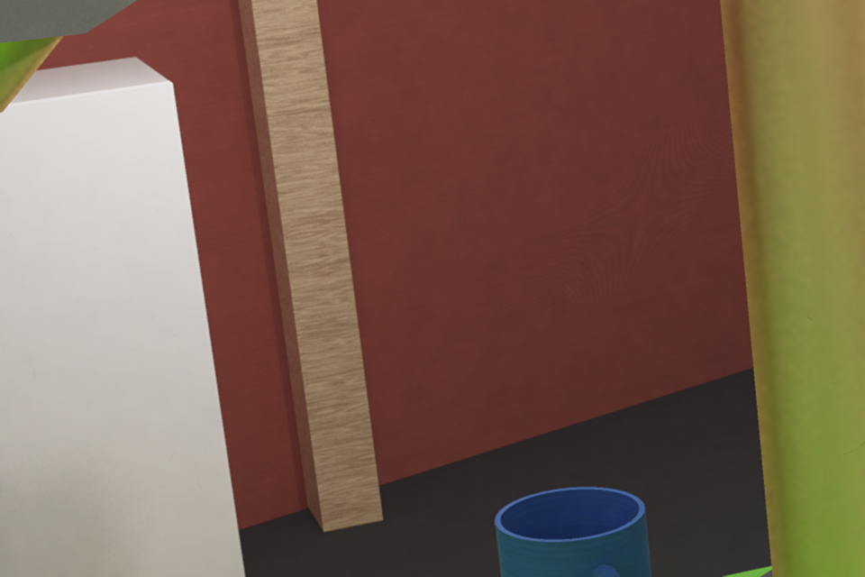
* **depth at point (176, 225):** 3.0 meters
* **depth at point (492, 417):** 4.5 meters
* **depth at point (633, 502):** 1.0 meters
* **depth at point (833, 196):** 0.6 meters
* **depth at point (451, 111):** 4.3 meters
* **depth at point (580, 475):** 4.3 meters
* **camera range to point (22, 27):** 0.5 meters
